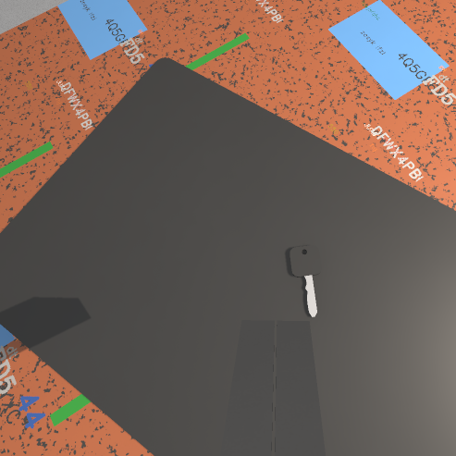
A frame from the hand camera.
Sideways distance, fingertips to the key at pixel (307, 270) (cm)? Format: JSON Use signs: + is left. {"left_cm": -2.2}
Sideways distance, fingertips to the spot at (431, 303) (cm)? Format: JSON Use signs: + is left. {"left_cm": -10.8}
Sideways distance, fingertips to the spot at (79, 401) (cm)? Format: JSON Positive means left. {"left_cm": 13.6}
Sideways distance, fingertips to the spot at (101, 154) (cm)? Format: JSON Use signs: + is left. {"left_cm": 15.0}
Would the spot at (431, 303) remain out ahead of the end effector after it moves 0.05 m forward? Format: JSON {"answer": true}
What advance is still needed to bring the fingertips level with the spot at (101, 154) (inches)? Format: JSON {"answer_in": 7.7}
